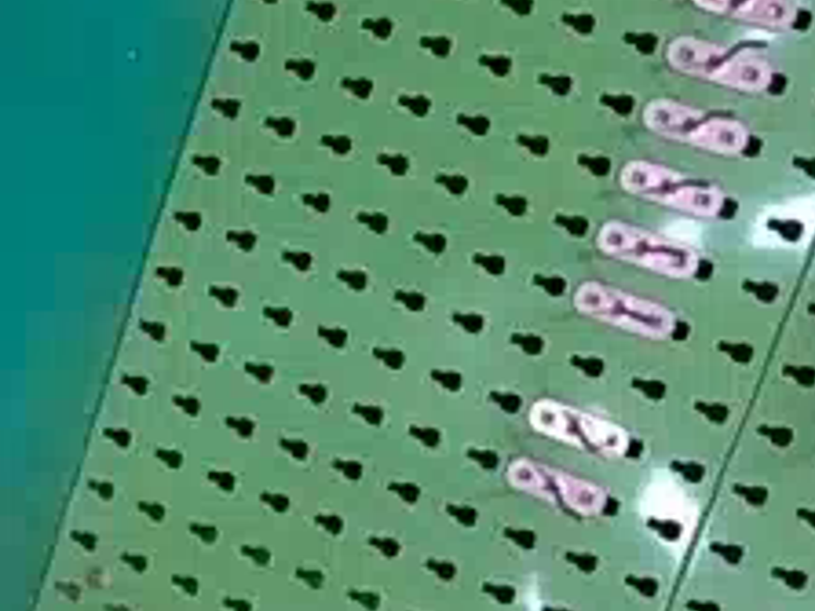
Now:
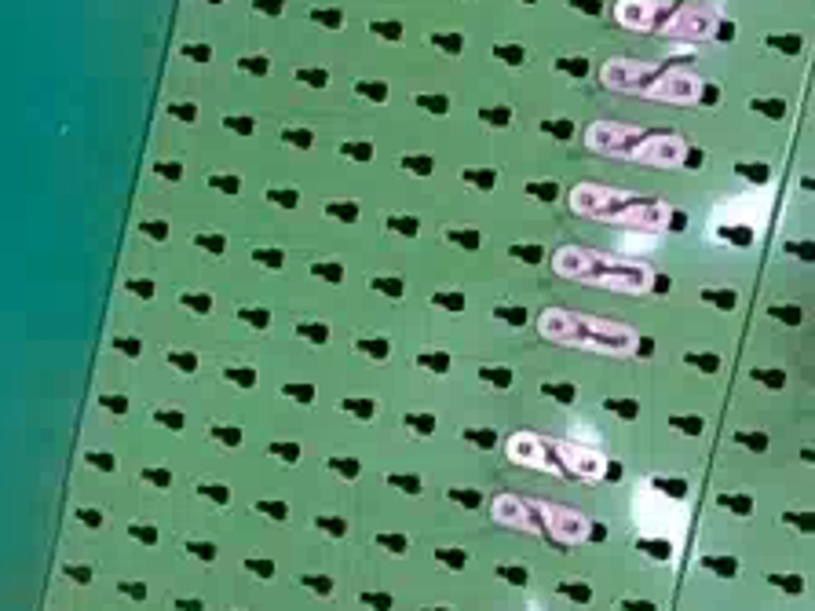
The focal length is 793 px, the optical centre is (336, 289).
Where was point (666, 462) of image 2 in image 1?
[687, 446]
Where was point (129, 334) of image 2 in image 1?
[172, 265]
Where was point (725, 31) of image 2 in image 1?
[802, 20]
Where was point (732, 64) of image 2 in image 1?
[805, 54]
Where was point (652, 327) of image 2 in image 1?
[689, 312]
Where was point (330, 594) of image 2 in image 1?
[340, 535]
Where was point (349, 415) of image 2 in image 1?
[378, 364]
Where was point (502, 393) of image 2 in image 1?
[531, 360]
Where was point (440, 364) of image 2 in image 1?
[473, 324]
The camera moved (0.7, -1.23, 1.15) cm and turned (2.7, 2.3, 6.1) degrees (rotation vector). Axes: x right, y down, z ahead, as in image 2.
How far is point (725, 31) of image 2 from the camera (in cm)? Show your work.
In image 1: (802, 20)
Lens distortion: small
Without the rotation = (802, 20) rotated by (-2.7, -2.3, -6.1) degrees = (725, 22)
Disparity in y = 22 - 31 = -9 px, too small to triangulate
Depth by eye ~ 69.5 cm
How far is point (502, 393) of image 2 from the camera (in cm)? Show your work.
In image 1: (531, 360)
Lens distortion: small
Without the rotation = (531, 360) rotated by (-2.7, -2.3, -6.1) degrees = (507, 378)
Disparity in y = 378 - 393 = -15 px
Pixels from centre = 378 - 289 = 89 px
Depth = (focal length * move down - pixels from centre * move ahead) / disparity = (793 * (-1.23) - 89 * 1.15) / (-15) = (-975.39 - 102.35) / (-15) = -1077.74 / (-15) = 71.8 cm
